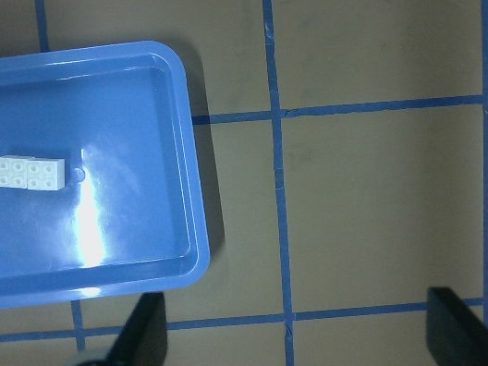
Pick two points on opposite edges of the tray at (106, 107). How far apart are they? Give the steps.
True size ≈ 26.5 cm
Edge pixels: (60, 51), (88, 297)
Size in the image = √((88 − 60)² + (297 − 51)²) = 248 px
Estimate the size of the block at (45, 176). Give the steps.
True size ≈ 3.3 cm
Edge pixels: (45, 159), (45, 189)
Size in the image = 189 − 159 = 30 px
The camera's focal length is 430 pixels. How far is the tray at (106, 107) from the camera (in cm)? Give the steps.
Depth = focal length × true size ÷ size in the image = 430 × 26.5 ÷ 248 = 45.9 cm
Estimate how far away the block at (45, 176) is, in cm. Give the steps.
Depth = focal length × true size ÷ size in the image = 430 × 3.3 ÷ 30 = 47.3 cm
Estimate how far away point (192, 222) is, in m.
0.467
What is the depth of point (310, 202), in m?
0.494
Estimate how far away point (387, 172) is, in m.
0.492
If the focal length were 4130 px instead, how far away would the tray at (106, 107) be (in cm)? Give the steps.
Depth = focal length × true size ÷ size in the image = 4130 × 26.5 ÷ 248 = 441.3 cm
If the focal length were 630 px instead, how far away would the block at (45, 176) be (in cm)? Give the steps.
Depth = focal length × true size ÷ size in the image = 630 × 3.3 ÷ 30 = 69.3 cm
